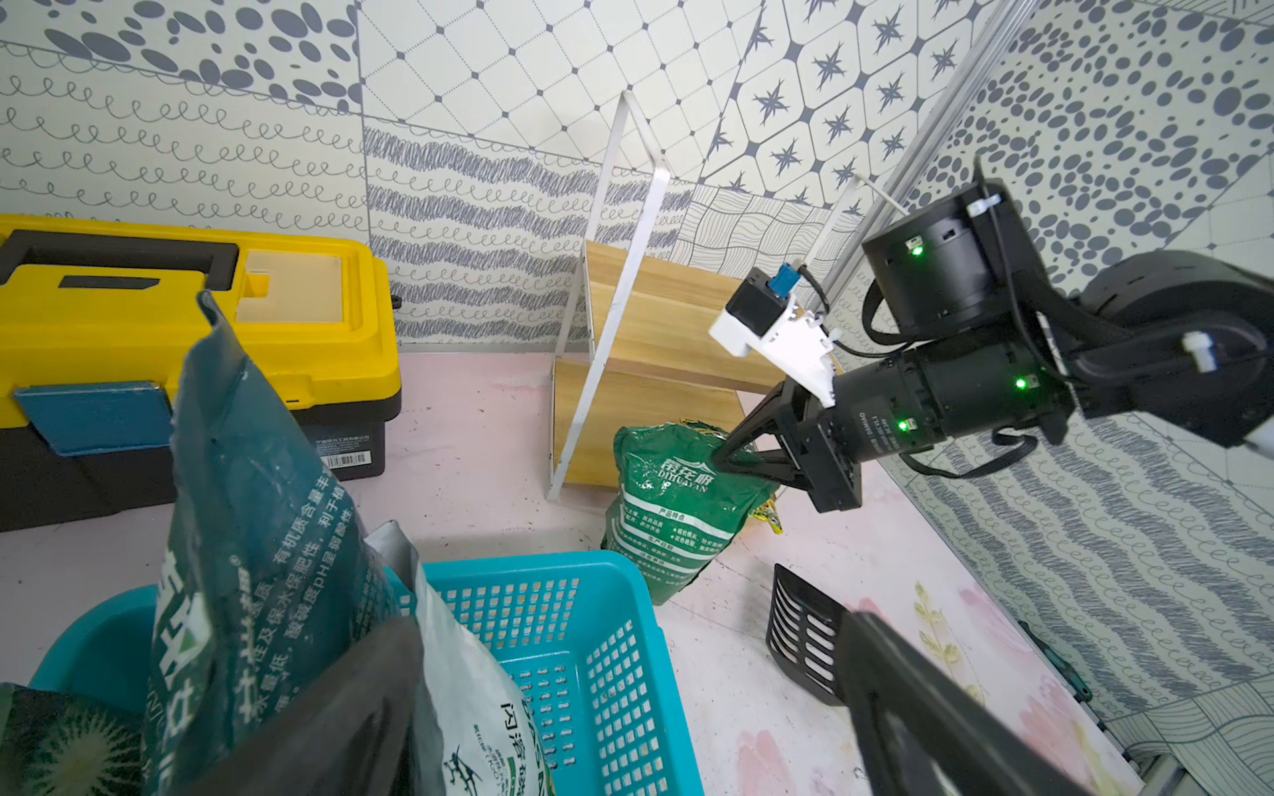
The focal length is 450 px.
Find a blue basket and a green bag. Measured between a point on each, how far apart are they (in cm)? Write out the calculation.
Blue basket: pixel (559, 611), depth ≈ 38.3 cm
Green bag: pixel (679, 512), depth ≈ 36.7 cm
Offset across the image ≈ 13.1 cm
Depth offset = 38.3 - 36.7 = 1.6 cm
Distance = √(offset across the image² + depth offset²) = √(13.1² + 1.6²) = 13.2 cm
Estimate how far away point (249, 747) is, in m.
0.06
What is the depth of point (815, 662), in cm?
47.8
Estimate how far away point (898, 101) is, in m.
0.68
